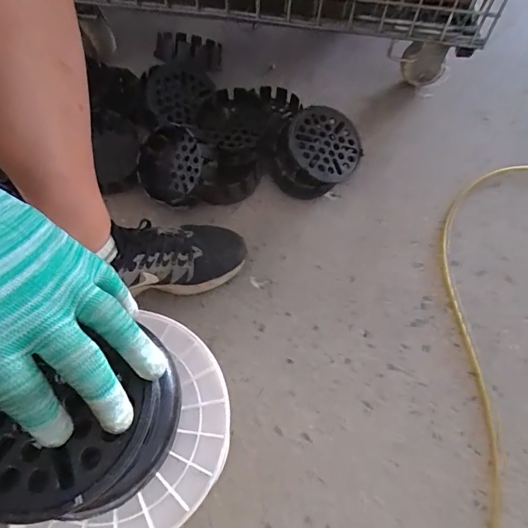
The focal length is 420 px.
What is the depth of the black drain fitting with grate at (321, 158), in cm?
72.1
